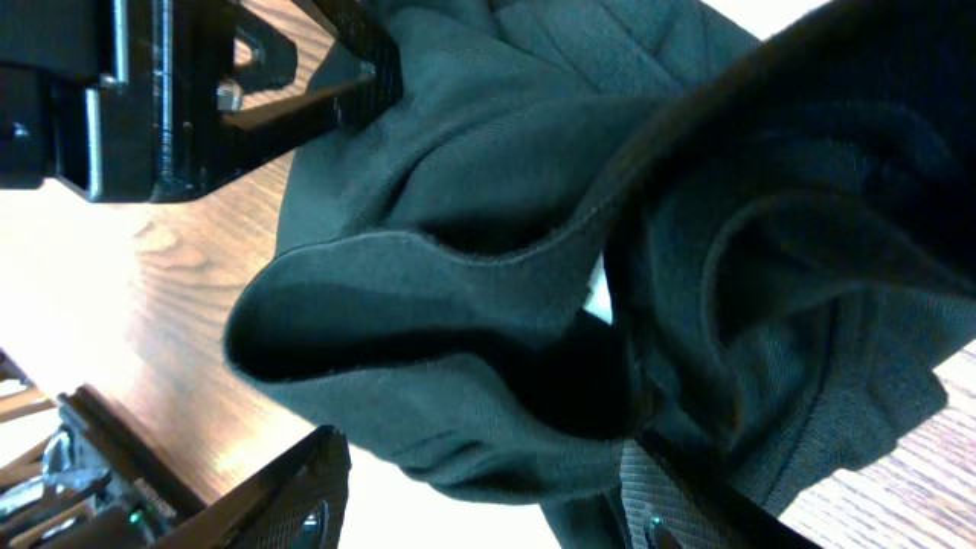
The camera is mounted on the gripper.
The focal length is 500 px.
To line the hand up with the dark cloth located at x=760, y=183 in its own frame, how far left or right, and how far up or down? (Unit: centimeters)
Go 7.3 centimeters right and 3.8 centimeters up.

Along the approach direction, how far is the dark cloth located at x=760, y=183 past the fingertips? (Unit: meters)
0.057 meters.

